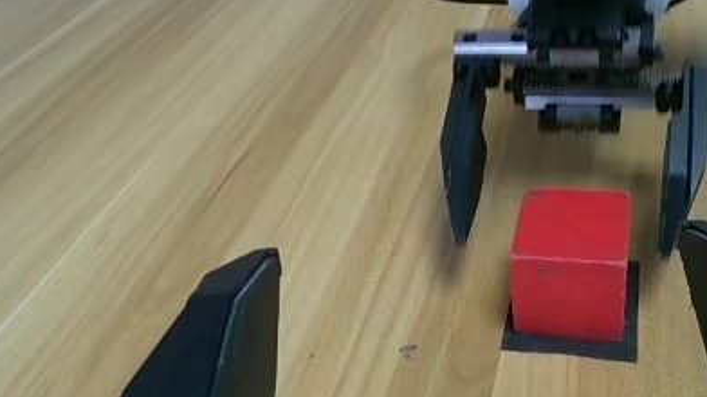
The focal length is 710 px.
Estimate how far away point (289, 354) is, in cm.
28.0
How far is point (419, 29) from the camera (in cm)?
49.3
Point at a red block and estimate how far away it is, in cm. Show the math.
Position in the image: (572, 264)
Opposite edges: (565, 338), (574, 190)
Size in the image = sqrt((574 - 565)^2 + (338 - 190)^2) = 148 px
Actual size: about 5.5 cm
Depth = focal length * actual size / size in the image = 710 * 5.5 / 148 = 26.4 cm
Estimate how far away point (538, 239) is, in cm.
25.3
